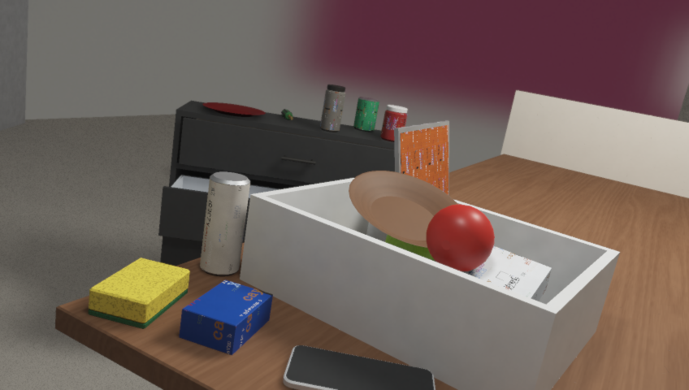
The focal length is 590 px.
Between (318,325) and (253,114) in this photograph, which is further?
(253,114)

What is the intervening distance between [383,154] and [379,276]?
1233mm

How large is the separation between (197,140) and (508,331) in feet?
4.66

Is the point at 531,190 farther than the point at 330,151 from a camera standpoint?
No

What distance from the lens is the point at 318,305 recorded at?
2.354 ft

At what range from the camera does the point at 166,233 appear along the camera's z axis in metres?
1.68

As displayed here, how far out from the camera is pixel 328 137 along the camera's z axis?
6.092ft

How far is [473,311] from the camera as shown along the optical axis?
1.963 ft

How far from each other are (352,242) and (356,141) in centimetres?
121.0

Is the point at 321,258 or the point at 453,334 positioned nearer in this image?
the point at 453,334

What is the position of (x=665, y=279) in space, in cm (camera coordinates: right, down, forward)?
(60.3, 16.0, 110.5)

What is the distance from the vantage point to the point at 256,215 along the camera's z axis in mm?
761

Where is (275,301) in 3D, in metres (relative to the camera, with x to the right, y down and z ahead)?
(-0.088, 0.136, 0.745)

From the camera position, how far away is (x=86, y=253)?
272.0 centimetres

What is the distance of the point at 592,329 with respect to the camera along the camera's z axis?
0.79m

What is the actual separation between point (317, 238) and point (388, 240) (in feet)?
0.57

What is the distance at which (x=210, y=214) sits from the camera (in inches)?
30.28

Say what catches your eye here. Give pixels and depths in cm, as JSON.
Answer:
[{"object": "phone", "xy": [350, 372], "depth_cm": 60.1}, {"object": "plate", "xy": [397, 204], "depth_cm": 86.2}, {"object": "can", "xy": [224, 223], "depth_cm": 76.7}, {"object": "sponge", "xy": [138, 292], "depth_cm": 64.0}]
